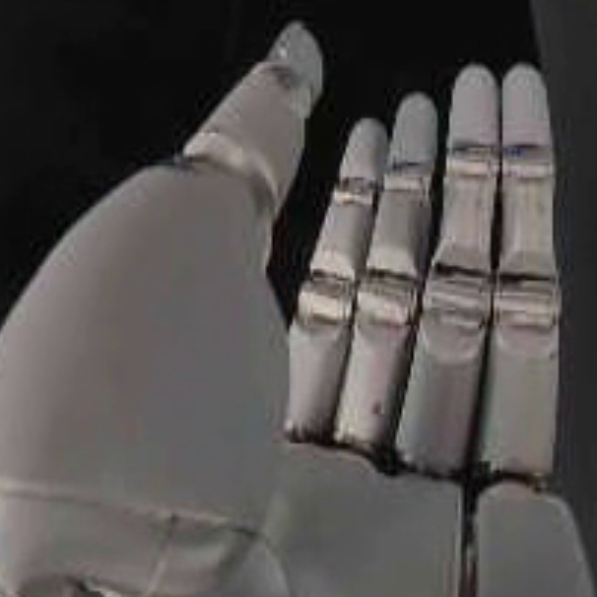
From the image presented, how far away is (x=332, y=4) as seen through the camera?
62.0cm

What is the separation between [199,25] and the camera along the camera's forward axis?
62.8 centimetres

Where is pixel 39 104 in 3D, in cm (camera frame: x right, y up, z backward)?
(-46.5, 26.7, -60.7)

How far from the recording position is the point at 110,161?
600mm

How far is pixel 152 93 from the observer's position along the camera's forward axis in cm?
61.5

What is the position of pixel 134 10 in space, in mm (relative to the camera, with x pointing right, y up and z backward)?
(-298, 420, -634)

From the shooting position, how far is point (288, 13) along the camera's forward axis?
2.036 feet

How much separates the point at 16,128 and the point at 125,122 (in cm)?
22.5

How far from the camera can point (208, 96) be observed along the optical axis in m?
0.612

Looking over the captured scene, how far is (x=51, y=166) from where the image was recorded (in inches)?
23.42

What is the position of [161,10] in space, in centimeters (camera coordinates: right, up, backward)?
(-24.4, 41.2, -63.3)

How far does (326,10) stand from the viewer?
619 millimetres

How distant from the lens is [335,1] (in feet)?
2.032
